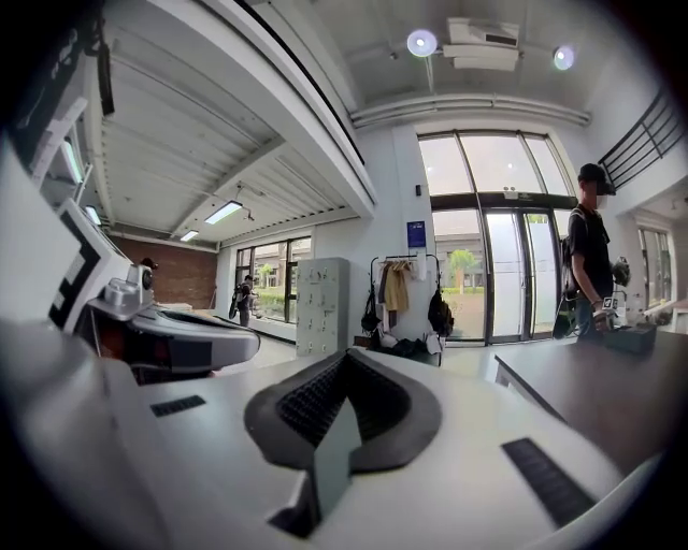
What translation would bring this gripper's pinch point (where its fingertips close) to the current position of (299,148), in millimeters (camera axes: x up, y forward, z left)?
(1198, 1187, 434)

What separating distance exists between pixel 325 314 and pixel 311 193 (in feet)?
6.603

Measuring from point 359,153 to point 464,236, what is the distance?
2518 mm

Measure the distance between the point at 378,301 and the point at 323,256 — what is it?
61.31 inches

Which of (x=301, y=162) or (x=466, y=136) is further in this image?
(x=466, y=136)

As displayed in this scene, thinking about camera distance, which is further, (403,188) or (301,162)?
(403,188)

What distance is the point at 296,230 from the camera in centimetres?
374.9

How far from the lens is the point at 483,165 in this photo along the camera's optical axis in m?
2.233

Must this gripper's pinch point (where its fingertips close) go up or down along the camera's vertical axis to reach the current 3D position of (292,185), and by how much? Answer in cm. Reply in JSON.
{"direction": "up", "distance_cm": 134.4}

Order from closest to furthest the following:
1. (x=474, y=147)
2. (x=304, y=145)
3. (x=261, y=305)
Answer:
1. (x=304, y=145)
2. (x=474, y=147)
3. (x=261, y=305)

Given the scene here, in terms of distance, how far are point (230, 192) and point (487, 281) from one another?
14.822 ft

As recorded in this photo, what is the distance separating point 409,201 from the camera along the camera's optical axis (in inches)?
102.15

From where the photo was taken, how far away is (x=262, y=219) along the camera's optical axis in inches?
136.09

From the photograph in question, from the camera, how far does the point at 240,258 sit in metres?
5.001

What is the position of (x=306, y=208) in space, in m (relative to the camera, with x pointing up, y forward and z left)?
(1.202, 3.048, 0.773)

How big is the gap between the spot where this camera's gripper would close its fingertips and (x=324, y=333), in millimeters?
2687

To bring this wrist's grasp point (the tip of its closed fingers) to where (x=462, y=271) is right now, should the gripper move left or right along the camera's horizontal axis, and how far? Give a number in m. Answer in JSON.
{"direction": "right", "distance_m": 1.991}

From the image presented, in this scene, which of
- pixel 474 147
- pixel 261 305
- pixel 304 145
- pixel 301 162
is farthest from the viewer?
pixel 261 305

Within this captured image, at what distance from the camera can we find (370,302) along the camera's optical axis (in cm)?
247.9

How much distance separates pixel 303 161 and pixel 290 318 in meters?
3.380

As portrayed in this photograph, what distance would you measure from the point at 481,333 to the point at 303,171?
375.5cm

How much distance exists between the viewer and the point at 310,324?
2694 millimetres

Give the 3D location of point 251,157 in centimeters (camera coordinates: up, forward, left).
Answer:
(130.4, 149.7, 110.2)

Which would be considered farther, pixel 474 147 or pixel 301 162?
pixel 474 147

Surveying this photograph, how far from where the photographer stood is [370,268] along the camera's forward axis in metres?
2.796

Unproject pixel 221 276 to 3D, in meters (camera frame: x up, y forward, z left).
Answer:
(-0.258, 4.959, 4.431)

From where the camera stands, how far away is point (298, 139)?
1176 millimetres
